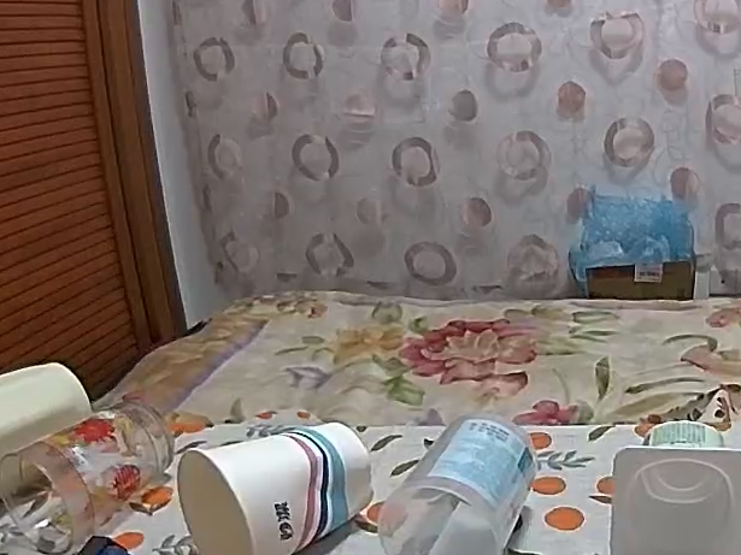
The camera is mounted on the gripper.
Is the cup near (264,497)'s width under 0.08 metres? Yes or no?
yes
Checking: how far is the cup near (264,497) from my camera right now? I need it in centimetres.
33.3
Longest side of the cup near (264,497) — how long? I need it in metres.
0.098
